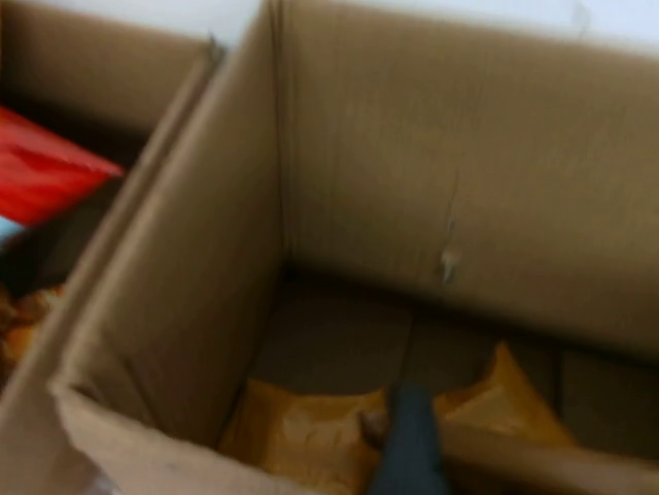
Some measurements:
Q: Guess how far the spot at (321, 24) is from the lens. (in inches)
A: 10.1
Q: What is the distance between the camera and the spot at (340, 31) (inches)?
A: 10.1
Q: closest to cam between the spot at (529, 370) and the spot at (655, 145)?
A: spot at (655, 145)
